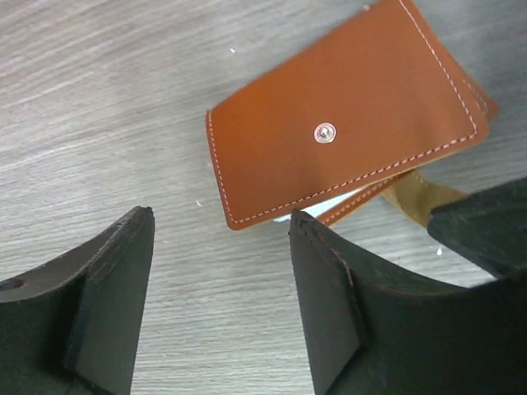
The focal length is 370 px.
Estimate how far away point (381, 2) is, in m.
0.155
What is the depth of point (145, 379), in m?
0.236
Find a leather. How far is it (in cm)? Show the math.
Position in the image: (381, 79)
Endpoints: (223, 205), (450, 56)
Size in the image = sqrt((450 - 223)^2 + (205 - 56)^2) = 272 px
Physical size ≈ 10.6 cm
Distance = focal length * physical size / size in the image = 370 * 10.6 / 272 = 14.4 cm
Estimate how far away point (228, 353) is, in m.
0.218
